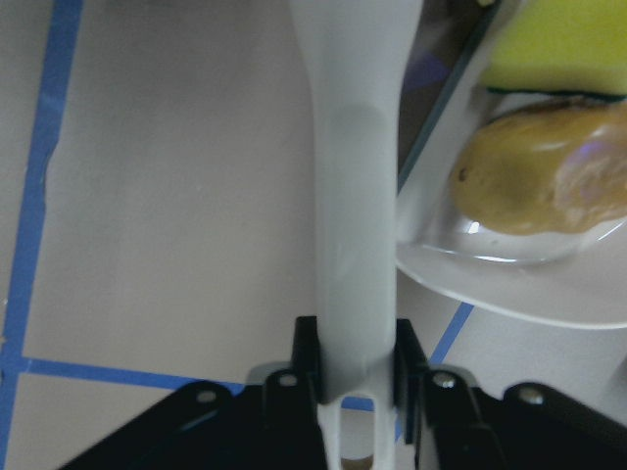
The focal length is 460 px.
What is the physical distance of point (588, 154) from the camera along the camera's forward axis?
188 mm

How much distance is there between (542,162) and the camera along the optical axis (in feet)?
0.625

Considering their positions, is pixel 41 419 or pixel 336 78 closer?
pixel 336 78

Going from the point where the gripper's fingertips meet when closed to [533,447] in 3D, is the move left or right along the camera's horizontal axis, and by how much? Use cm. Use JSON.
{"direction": "right", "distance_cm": 3.4}

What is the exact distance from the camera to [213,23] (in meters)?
0.186

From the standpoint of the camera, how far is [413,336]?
0.140m

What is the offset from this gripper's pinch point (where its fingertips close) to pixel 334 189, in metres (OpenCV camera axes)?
(-0.008, -0.051, -0.032)

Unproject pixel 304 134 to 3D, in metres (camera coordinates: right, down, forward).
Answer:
(-0.008, -0.046, 0.214)

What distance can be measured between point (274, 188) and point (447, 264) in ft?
0.361

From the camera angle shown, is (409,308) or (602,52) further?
(409,308)

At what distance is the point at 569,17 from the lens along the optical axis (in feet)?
0.555

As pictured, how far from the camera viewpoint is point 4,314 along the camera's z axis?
0.221 meters

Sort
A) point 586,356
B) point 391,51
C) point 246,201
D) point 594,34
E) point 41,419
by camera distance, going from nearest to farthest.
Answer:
point 391,51, point 594,34, point 246,201, point 41,419, point 586,356

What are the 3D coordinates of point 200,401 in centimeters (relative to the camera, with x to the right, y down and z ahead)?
(-2.7, 3.7, 10.1)

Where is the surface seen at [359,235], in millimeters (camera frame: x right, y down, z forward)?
(10, 1, 128)

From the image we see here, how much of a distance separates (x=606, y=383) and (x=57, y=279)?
0.377 m

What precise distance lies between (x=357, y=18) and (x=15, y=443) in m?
0.284

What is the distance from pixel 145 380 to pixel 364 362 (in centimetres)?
16.9

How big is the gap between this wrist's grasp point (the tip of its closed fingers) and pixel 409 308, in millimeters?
122

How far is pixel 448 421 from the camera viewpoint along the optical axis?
9.1cm

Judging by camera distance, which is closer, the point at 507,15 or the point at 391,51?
the point at 391,51

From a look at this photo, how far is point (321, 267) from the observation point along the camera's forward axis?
5.26 inches

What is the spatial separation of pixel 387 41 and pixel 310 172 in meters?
0.108

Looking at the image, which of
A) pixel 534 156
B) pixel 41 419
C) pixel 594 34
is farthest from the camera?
pixel 41 419

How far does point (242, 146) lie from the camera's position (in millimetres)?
210

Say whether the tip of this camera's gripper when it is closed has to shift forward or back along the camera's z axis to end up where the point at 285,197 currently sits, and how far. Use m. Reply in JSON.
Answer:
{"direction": "forward", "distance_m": 0.066}

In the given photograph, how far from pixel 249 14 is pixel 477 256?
0.177 metres
